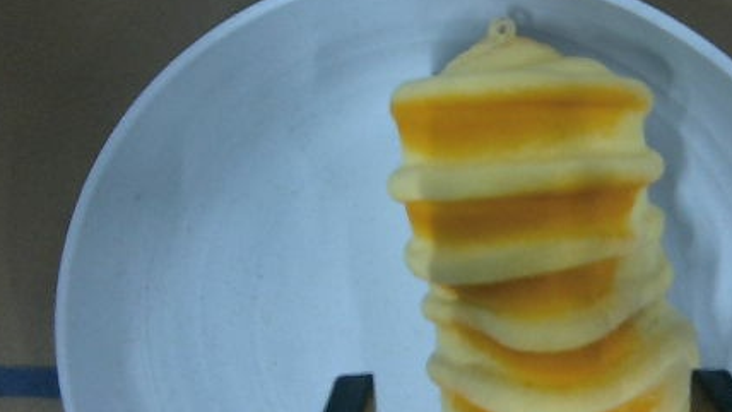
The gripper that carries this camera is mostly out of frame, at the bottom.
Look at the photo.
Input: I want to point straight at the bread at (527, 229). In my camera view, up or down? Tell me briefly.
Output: Up, as the camera sees it.
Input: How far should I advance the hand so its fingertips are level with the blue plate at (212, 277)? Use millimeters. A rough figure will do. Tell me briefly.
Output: Looks like 61 millimetres.
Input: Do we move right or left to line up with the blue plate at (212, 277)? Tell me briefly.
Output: Should be left.
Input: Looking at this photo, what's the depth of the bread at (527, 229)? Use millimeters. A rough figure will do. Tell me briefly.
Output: Looks like 168 millimetres.
